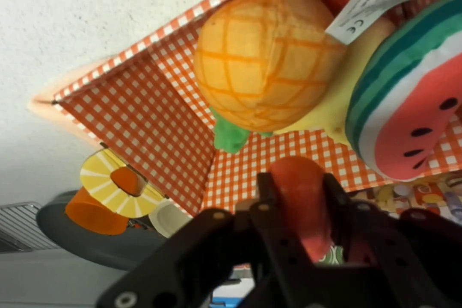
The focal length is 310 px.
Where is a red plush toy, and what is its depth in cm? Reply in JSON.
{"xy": [299, 183], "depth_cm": 15.3}
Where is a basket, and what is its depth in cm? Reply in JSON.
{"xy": [138, 124], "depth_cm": 28.8}
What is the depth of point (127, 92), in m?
0.281
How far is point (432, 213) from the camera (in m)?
0.120
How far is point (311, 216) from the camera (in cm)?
14.9
